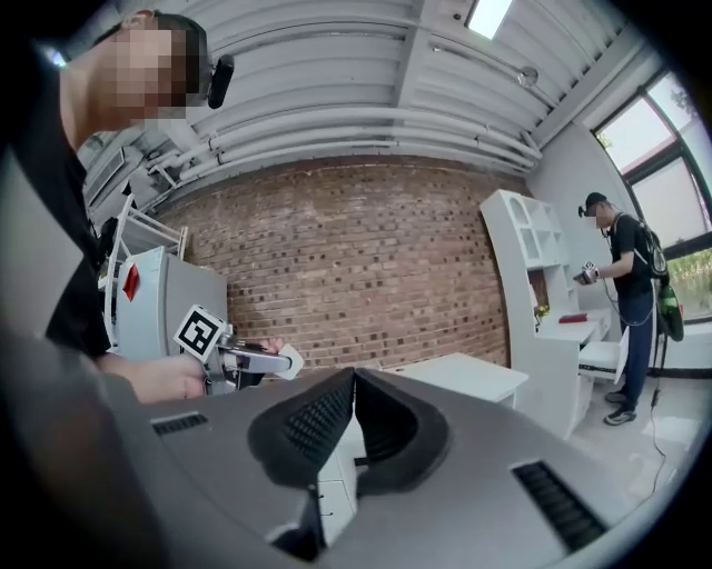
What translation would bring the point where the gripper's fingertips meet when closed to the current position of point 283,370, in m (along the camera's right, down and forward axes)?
(-0.121, 0.094, 0.146)

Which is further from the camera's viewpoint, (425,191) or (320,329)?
(425,191)

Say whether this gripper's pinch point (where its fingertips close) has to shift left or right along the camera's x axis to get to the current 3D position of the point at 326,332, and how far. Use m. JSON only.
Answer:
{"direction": "left", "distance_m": 0.200}

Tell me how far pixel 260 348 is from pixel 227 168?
175.5 centimetres

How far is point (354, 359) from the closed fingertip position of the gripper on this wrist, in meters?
1.031

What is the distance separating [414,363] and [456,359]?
0.283 m

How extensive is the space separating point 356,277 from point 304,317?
43.9 centimetres

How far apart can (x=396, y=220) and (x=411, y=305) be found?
0.642 metres

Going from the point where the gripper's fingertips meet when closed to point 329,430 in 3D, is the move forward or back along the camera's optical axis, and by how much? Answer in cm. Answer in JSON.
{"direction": "back", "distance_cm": 3.0}

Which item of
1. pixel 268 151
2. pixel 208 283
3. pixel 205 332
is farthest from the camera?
pixel 268 151

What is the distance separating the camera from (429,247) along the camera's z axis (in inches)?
47.16

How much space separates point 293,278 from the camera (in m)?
1.102

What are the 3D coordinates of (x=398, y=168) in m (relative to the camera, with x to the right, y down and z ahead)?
(0.367, -1.055, 1.324)

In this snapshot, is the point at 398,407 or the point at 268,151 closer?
the point at 398,407

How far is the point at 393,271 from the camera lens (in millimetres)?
1148

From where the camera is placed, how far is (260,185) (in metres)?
1.224

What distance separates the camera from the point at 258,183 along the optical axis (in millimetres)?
1226

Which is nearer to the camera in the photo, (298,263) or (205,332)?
(205,332)

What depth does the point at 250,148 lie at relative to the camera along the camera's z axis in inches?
39.90

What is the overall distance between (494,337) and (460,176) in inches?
61.10

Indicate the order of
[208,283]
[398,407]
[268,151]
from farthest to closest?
[268,151], [208,283], [398,407]

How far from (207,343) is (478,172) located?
7.807 feet

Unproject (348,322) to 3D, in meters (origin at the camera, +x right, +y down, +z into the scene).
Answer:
(-0.062, 0.251, 1.076)

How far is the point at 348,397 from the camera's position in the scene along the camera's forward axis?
0.094 meters

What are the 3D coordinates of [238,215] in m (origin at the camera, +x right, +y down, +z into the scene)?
(-0.996, -0.579, 1.165)

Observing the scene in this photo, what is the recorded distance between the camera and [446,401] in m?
0.062

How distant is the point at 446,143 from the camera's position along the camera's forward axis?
47.79 inches
